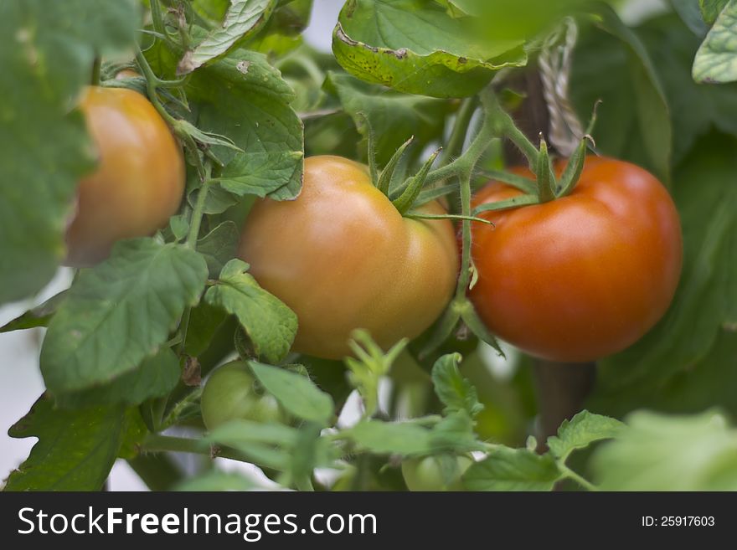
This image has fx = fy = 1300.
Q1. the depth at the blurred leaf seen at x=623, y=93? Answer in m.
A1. Approx. 0.588 meters

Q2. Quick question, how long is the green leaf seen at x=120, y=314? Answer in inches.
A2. Approx. 2.3 inches

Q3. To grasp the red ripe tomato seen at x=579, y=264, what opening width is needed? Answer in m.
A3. Approx. 0.073 meters

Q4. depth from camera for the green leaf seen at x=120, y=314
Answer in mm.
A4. Approx. 380 millimeters

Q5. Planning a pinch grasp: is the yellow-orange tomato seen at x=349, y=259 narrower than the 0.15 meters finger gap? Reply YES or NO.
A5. YES

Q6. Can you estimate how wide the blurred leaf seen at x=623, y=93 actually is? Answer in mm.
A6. Approx. 39 millimeters

